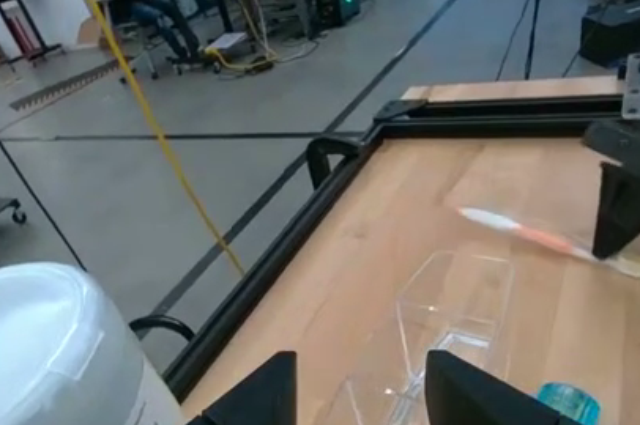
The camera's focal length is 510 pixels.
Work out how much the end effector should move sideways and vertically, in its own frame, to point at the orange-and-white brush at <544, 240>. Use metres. Go 0.198 m to the right and 0.068 m down.
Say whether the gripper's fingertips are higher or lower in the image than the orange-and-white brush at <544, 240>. The gripper's fingertips are lower in the image.
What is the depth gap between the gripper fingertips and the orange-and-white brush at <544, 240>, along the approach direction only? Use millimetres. Looks like 346 mm.
